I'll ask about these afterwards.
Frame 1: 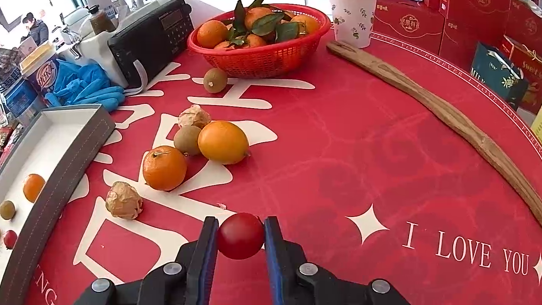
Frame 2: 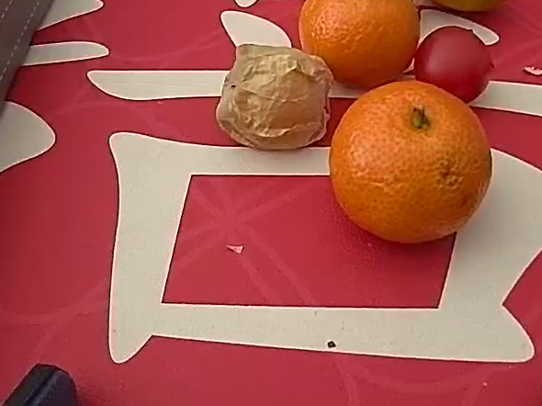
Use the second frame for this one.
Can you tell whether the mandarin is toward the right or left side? Right
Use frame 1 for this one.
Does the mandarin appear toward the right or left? Left
